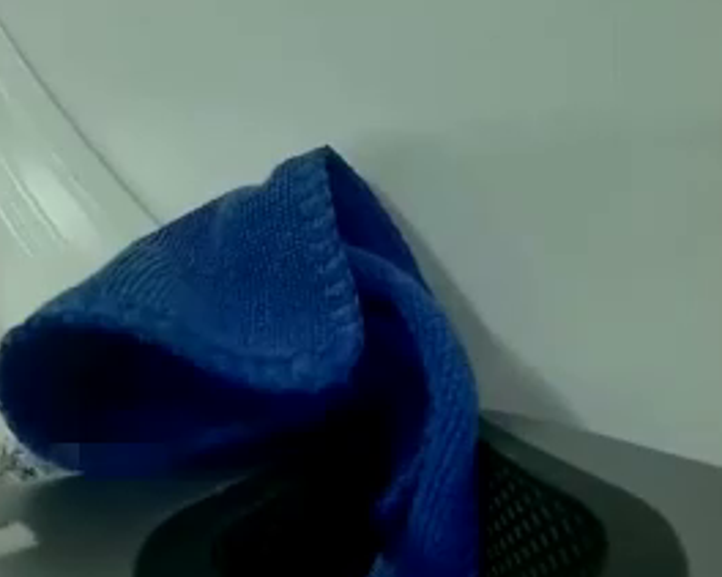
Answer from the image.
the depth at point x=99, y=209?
5.4 inches.

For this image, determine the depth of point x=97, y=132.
4.9 inches.

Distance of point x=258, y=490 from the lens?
3.0 inches.

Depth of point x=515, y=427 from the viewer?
3.5 inches.

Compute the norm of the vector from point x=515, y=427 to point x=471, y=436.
0.4 inches.

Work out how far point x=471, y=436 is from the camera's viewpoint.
3.4 inches.

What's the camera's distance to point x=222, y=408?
3.6 inches.

